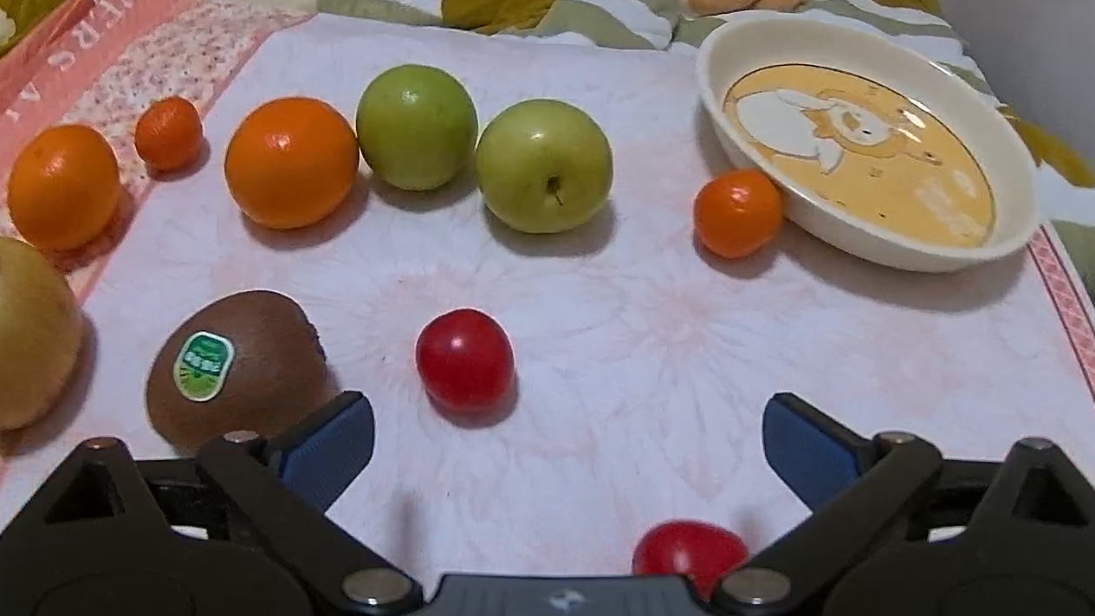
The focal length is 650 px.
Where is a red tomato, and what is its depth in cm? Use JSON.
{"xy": [461, 348], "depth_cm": 19.7}
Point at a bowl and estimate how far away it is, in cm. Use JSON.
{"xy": [890, 157], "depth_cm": 32.0}
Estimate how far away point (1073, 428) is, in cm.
21.3
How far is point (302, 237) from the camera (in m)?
0.254
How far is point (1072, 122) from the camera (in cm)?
74.8
